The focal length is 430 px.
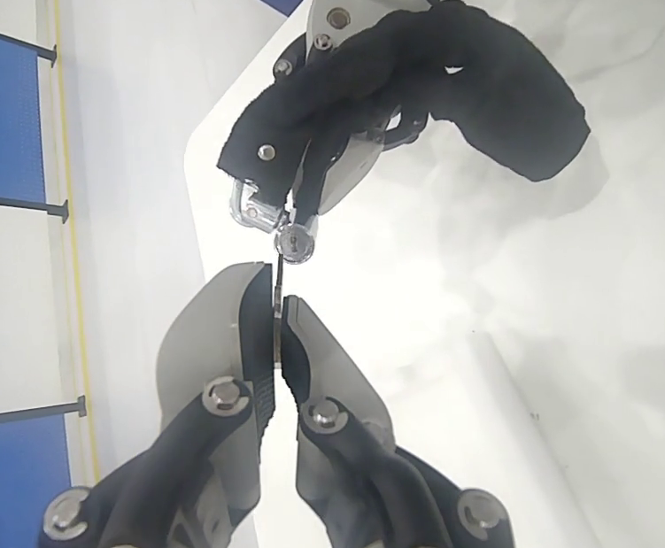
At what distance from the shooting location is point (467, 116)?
0.21m

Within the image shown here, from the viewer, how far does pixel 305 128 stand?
19.2 cm

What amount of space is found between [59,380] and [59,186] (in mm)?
1477

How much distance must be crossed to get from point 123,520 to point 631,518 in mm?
358

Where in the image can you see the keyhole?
(295,243)

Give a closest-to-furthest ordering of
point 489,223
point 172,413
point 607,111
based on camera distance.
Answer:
point 172,413
point 607,111
point 489,223

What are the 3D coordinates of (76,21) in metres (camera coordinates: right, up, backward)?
(-1.937, 1.935, -3.064)

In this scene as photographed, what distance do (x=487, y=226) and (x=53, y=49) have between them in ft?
13.84

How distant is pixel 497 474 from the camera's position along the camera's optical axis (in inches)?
13.81

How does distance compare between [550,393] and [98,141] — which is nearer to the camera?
[550,393]

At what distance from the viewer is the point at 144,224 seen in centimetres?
216.2

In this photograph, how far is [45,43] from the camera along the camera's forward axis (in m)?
3.30

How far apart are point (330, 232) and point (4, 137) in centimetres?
349.3

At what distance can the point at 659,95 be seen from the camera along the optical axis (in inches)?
12.06

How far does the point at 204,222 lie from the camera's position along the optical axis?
2.148 feet

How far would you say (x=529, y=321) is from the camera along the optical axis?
0.35 meters

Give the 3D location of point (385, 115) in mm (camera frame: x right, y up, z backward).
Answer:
(25, 75, -211)

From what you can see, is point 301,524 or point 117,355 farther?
point 117,355
